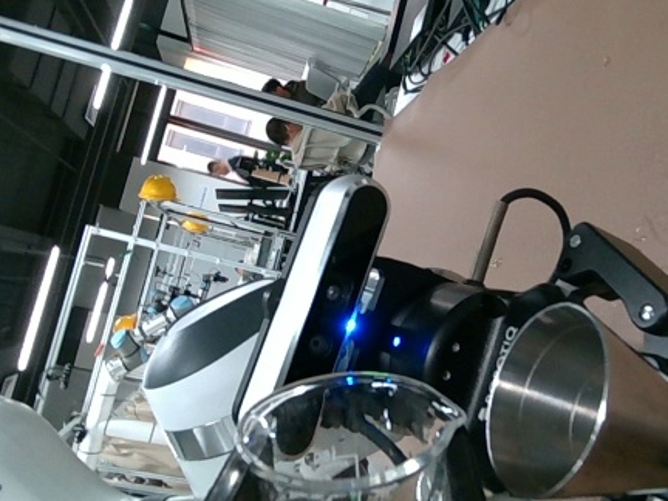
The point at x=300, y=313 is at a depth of 0.25 meters.
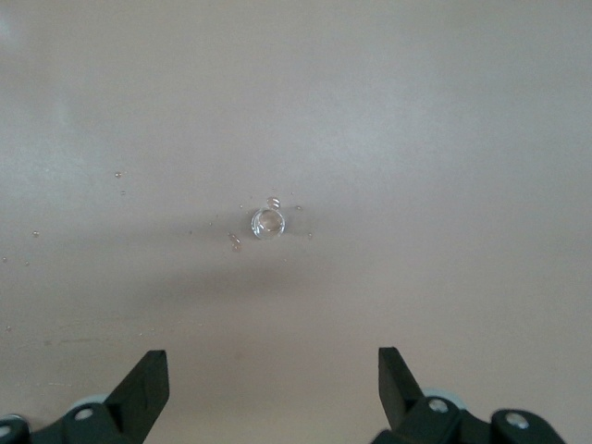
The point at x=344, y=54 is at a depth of 0.57 meters.
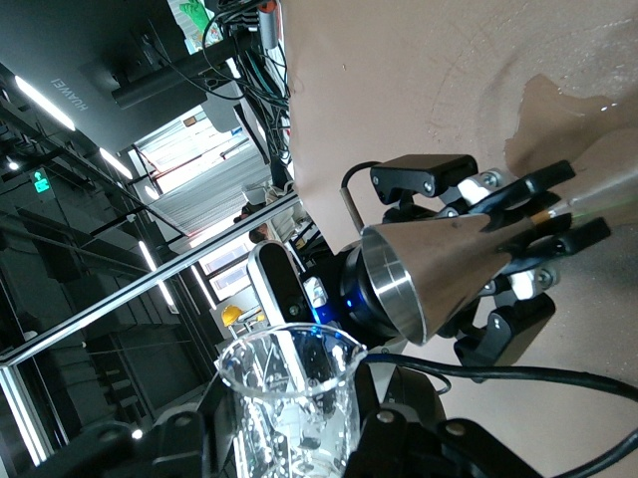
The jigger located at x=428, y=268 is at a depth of 0.13 meters.
